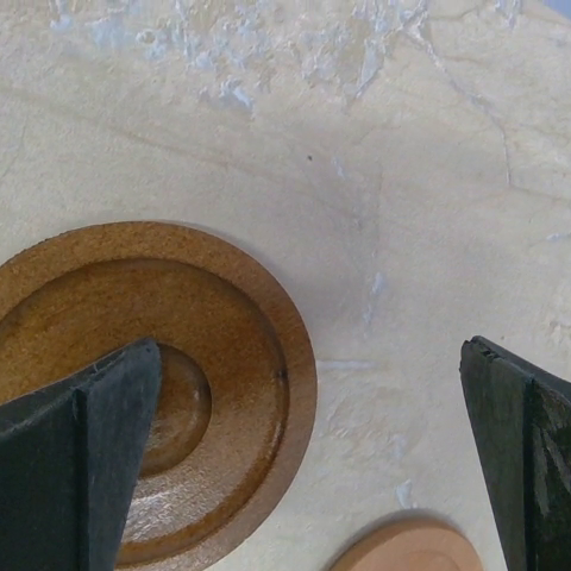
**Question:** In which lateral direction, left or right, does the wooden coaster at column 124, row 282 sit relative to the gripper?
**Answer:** left

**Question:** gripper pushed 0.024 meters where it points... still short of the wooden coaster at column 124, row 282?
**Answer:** no

